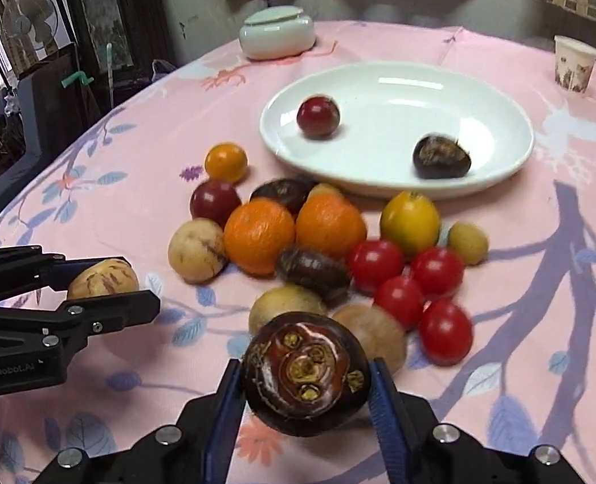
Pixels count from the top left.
How far back from the lens is the dark purple mangosteen at (305, 375)? Answer in centimeters. A rough figure will do.

10

I'm trying to tell which is farther from the camera, point (354, 240) or point (53, 44).

point (53, 44)

I'd like the distance from the camera to point (239, 9). Answer in centimeters. A rough figure will do.

121

Is the camera closer to point (187, 203) than to point (562, 242)? (yes/no)

No.

distance from camera to point (591, 221)? Answer in centimeters. A rough figure will do.

21

the camera and point (435, 183) less than 50 cm apart? (yes/no)

Yes.

